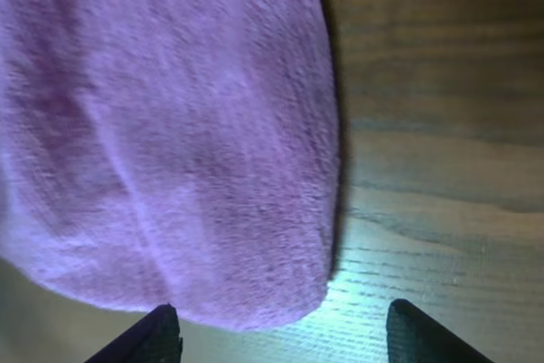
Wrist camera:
Prompt: How distant is the cloth at column 138, row 178 from the gripper fingertips (mm)?
Response: ~129 millimetres

